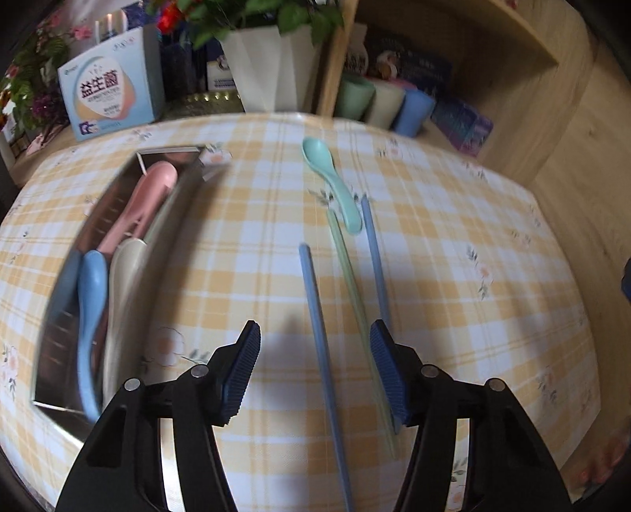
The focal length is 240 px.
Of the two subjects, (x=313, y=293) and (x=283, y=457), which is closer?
(x=283, y=457)

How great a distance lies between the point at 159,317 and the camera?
0.155 metres

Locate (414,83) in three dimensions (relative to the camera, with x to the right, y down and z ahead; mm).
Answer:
(270, -479, 481)

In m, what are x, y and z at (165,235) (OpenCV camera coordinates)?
(-0.118, -0.021, 0.167)

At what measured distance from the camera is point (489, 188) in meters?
0.357

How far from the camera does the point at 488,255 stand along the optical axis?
250mm

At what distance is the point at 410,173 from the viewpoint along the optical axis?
31.4 cm

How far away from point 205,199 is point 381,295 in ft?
0.635

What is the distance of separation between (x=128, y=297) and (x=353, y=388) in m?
0.162

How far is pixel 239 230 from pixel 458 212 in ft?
0.913

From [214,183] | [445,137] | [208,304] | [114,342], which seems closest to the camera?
[114,342]

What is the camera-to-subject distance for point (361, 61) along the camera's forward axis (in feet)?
1.296

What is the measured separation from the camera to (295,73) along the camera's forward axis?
0.286m

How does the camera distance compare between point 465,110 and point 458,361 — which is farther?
point 465,110

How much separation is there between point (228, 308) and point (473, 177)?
45.6cm

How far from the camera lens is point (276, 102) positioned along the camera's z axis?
1.078 feet

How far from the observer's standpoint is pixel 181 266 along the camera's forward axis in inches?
7.16

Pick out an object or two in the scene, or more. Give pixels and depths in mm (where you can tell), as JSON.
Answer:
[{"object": "pale green chopstick", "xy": [356, 303], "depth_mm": 187}, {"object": "steel utensil tray", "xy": [59, 335]}, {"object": "mint-green plastic spoon", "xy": [329, 179], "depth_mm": 243}, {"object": "slate-blue plastic chopstick", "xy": [320, 347], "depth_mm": 163}, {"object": "yellow checked tablecloth", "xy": [453, 244], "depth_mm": 247}]
